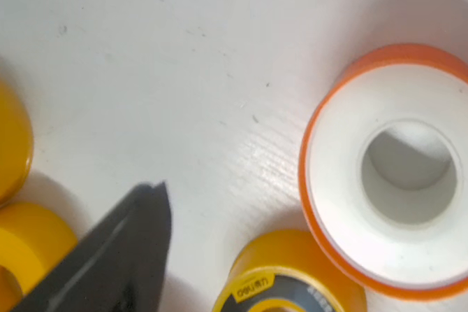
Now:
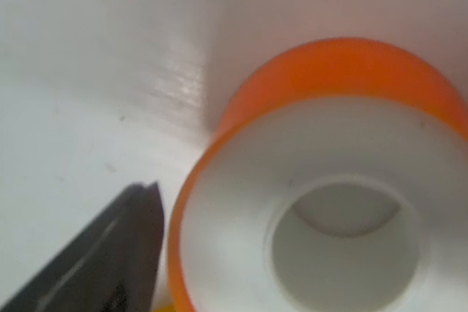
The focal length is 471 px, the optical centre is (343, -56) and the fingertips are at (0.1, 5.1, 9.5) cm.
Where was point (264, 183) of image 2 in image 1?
[359, 119]
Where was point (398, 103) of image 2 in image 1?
[445, 74]
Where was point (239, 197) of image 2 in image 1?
[343, 128]
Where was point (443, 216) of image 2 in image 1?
out of view
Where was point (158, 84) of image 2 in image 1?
[292, 65]
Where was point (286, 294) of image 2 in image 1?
[369, 203]
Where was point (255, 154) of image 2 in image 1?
[353, 99]
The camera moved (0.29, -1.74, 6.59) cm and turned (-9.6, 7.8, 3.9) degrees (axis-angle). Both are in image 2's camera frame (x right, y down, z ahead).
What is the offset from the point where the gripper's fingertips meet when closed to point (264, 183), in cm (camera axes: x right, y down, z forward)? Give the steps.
Match in image 1: (359, 119)
Lens distortion: small
Without the rotation = (359, 119) rotated by (9.6, -7.8, -3.9) degrees = (304, 35)
Parallax in y = 35 − 183 = -148 px
Pixels from centre = 35 − (-56) = 91 px
Depth = (focal length × move down − pixels from centre × move ahead) / parallax = (471 × (-1.74) − 91 × 6.59) / (-148) = (-819.54 − 599.69) / (-148) = -1419.23 / (-148) = 9.6 cm
Right of the camera ≈ -1.6 cm
Down from the camera ≈ 4.5 cm
Offset = (right, down, depth) − fingertips = (-1.6, 4.5, 9.6) − (0.1, 5.1, 9.5) = (-1.7, -0.6, 0.1) cm
Between the fingers? yes
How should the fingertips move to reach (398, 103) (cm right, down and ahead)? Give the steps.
Match in image 1: (445, 74)
Lens distortion: small
Without the rotation = (445, 74) rotated by (9.6, -7.8, -3.9) degrees = (383, -14)
Parallax in y = -14 − 103 = -117 px
Pixels from centre = -14 − (-56) = 42 px
Depth = (focal length × move down − pixels from centre × move ahead) / parallax = (471 × (-1.74) − 42 × 6.59) / (-117) = (-819.54 − 276.78) / (-117) = -1096.32 / (-117) = 9.4 cm
Right of the camera ≈ 1.1 cm
Down from the camera ≈ 3.0 cm
Offset = (right, down, depth) − fingertips = (1.1, 3.0, 9.4) − (0.1, 5.1, 9.5) = (1.0, -2.1, -0.1) cm
Between the fingers? no
